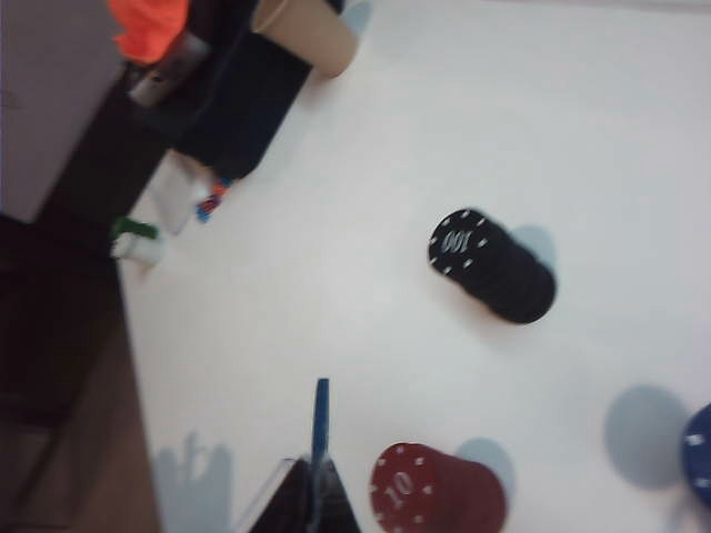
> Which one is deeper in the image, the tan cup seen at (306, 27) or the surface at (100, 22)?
The surface at (100, 22).
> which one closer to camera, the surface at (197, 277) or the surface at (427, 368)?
The surface at (427, 368).
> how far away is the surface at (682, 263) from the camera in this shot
9.0 inches.
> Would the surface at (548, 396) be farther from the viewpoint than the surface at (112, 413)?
Nope.
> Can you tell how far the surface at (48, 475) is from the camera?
108.6 inches.
